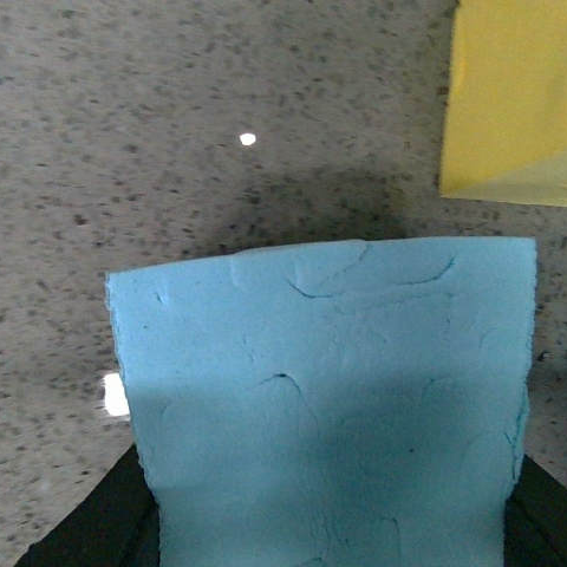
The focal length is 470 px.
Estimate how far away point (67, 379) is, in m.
0.133
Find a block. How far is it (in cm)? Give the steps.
Pixel: (327, 401)
Edges: (129, 402), (527, 402)
Size in pixels = 527 − 129 = 398 px
True size ≈ 5.8 cm
Depth = focal length × true size ÷ size in pixels = 470 × 5.8 ÷ 398 = 6.8 cm
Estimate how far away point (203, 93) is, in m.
0.125
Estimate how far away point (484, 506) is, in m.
0.071
